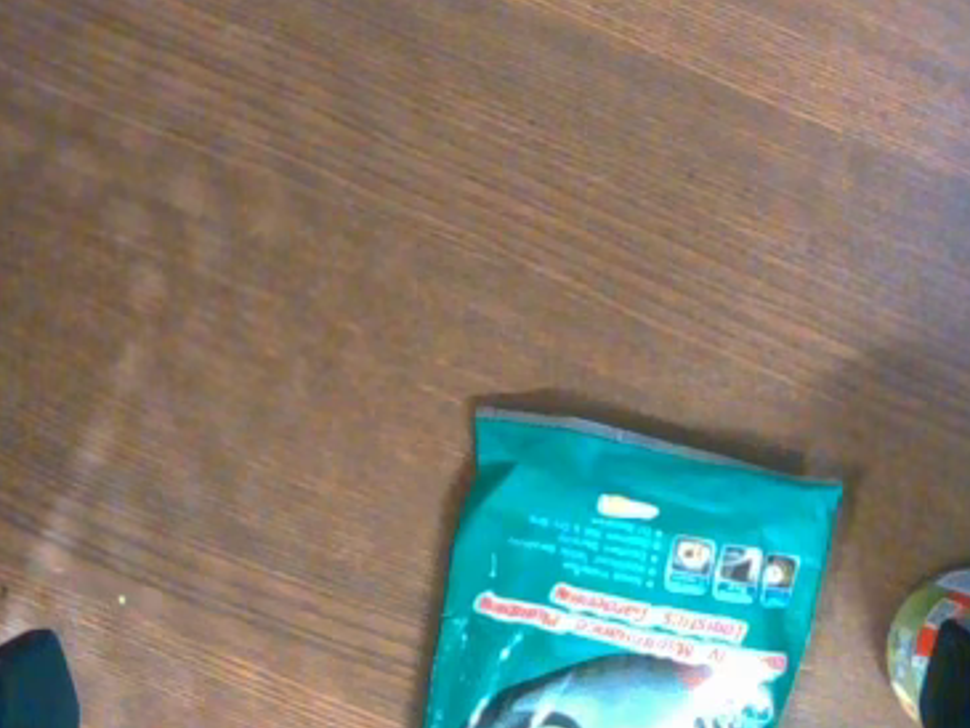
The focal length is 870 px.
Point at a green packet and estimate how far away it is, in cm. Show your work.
Pixel: (641, 546)
Edges: (441, 623), (791, 689)
Span in the image = sqrt((791 - 441)^2 + (689 - 623)^2) = 356 px
Real span ≈ 13.0 cm
Depth = focal length * real span / span in the image = 870 * 13.0 / 356 = 31.8 cm
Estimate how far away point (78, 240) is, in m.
0.336
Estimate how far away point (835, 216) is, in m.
0.352
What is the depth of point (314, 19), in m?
0.348
